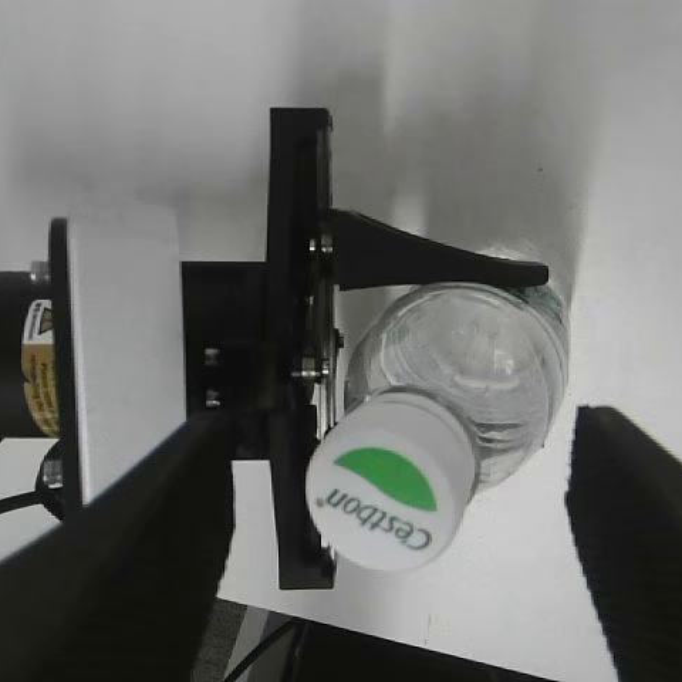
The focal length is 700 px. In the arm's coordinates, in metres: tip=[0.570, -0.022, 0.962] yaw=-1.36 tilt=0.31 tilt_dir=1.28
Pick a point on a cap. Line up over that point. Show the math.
Cap: at (392, 475)
Going straight down, the gripper lands at: (432, 407)
Offset right in the picture ≈ -0.005 m
Offset up in the picture ≈ -0.009 m
Picture right, in the arm's axes = (cos(yaw), sin(yaw)) = (cos(-1.36), sin(-1.36)) = (0.209, -0.978)
Picture up, in the arm's axes = (-sin(yaw), cos(yaw)) = (0.978, 0.209)
Move = offset right * picture right + offset up * picture up = -0.005 * (0.209, -0.978) + (-0.009) * (0.978, 0.209) = (-0.010, 0.003) m
New position = tip + move = (0.570, -0.022) + (-0.010, 0.003) = (0.560, -0.019) m
Length of the move = sqrt((-0.010)^2 + 0.003^2) = 0.010 m
Already lined up (within 0.02 m)? 0.010 < 0.02, so yes
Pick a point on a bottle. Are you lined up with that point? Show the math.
Bottle: at (458, 375)
Going straight down, the gripper lands at: (432, 407)
Offset right in the picture ≈ -0.003 m
Offset up in the picture ≈ -0.012 m (measured parallel to the ground, though from here the point appears above the landing spot)
Picture right, in the arm's axes = (cos(yaw), sin(yaw)) = (cos(-1.36), sin(-1.36)) = (0.209, -0.978)
Picture up, in the arm's axes = (-sin(yaw), cos(yaw)) = (0.978, 0.209)
Move = offset right * picture right + offset up * picture up = -0.003 * (0.209, -0.978) + (-0.012) * (0.978, 0.209) = (-0.012, 0.000) m
New position = tip + move = (0.570, -0.022) + (-0.012, 0.000) = (0.558, -0.022) m
Length of the move = sqrt((-0.012)^2 + 0.000^2) = 0.012 m
Lined up (within 0.02 m)? 0.012 < 0.02, so yes
